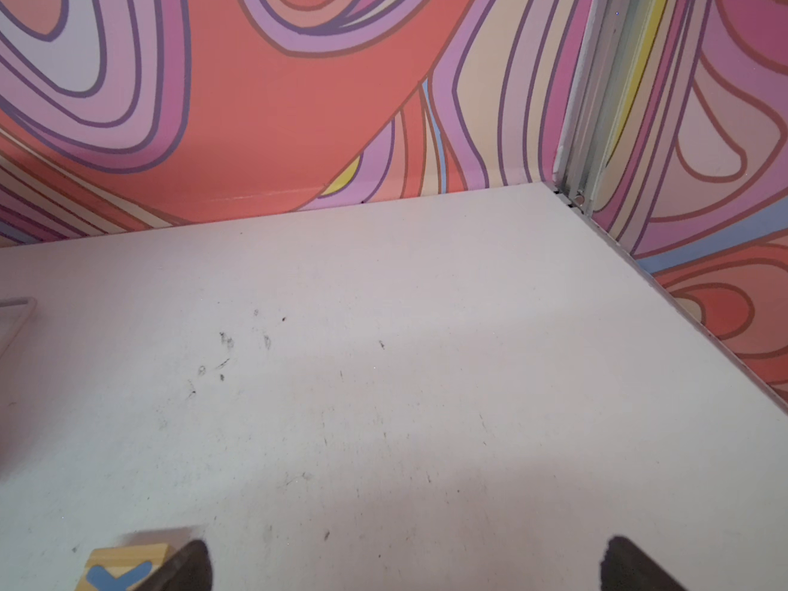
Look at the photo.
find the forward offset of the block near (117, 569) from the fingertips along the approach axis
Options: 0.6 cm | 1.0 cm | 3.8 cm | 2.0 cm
3.8 cm
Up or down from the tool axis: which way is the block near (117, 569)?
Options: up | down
down
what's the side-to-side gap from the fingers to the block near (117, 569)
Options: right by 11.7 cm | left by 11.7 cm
left by 11.7 cm
